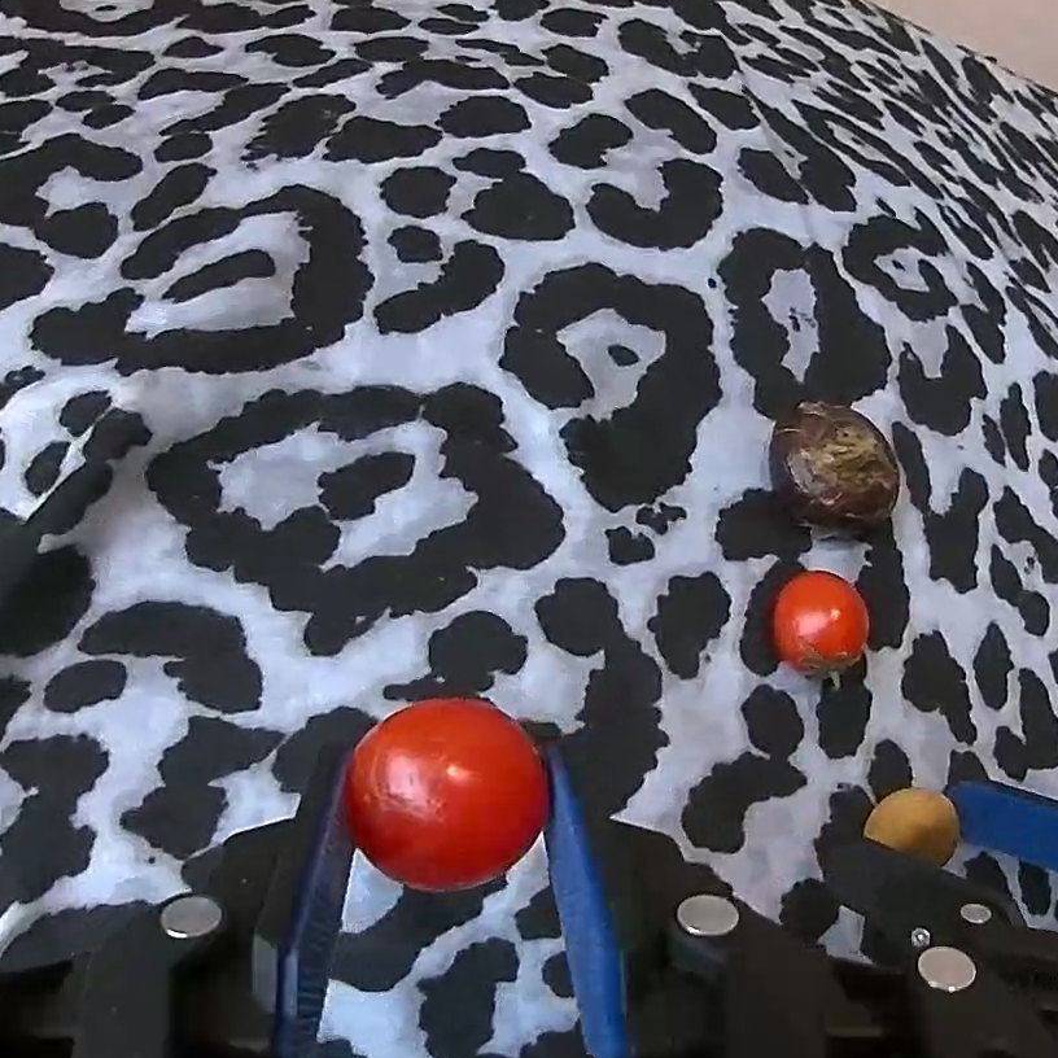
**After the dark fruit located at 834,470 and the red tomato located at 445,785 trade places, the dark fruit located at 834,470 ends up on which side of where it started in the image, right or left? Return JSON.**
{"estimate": "left"}

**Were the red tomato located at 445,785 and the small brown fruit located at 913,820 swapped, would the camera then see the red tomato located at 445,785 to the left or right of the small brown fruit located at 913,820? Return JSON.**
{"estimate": "right"}

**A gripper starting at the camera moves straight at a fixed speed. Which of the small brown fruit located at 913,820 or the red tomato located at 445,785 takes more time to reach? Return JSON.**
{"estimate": "the small brown fruit"}

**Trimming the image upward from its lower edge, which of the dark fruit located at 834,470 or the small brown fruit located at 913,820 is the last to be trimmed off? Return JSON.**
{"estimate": "the dark fruit"}

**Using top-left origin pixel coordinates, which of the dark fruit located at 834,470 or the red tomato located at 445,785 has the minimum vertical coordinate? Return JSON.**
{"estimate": "the dark fruit"}

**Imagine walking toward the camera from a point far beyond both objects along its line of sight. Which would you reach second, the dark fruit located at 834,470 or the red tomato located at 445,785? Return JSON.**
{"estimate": "the red tomato"}

